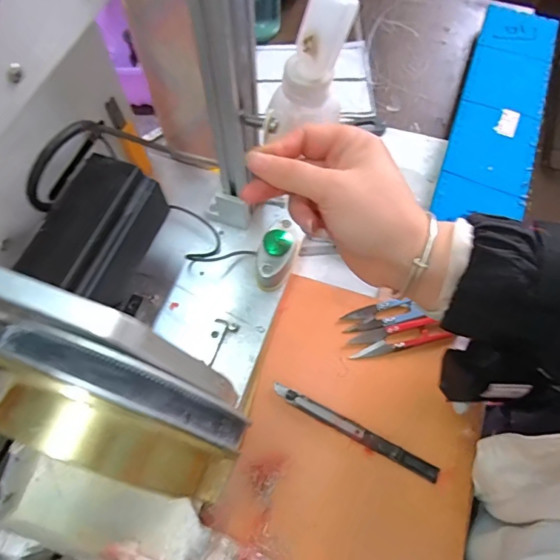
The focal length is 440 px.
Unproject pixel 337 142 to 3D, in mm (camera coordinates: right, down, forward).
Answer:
(37, -89, 283)

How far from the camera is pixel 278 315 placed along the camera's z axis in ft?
1.250

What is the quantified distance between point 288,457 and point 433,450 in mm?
111

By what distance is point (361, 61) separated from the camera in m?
0.498

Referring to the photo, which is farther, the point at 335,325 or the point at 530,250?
the point at 335,325

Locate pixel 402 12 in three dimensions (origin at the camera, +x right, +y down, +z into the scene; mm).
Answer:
(146, -319, 519)

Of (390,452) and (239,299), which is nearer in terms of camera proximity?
(390,452)

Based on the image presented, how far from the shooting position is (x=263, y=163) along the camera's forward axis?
0.895 feet

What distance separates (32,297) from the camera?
0.532ft

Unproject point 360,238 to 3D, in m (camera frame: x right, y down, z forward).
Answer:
(0.049, -0.025, 0.264)

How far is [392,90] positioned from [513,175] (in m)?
0.164

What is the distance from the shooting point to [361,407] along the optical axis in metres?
0.346

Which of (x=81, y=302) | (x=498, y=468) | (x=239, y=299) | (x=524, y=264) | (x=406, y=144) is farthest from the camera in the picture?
(x=406, y=144)

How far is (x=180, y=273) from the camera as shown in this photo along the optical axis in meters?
0.373

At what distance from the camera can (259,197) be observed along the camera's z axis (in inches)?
11.10

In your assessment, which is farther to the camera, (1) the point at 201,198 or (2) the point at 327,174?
(1) the point at 201,198

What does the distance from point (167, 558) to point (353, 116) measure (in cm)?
43.2

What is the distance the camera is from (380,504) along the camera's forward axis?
12.62 inches

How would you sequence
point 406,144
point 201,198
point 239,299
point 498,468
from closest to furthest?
point 498,468
point 239,299
point 201,198
point 406,144

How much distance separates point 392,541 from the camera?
311 millimetres

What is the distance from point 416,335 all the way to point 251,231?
167mm

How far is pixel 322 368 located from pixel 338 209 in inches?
6.03

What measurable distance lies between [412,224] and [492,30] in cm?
38.0
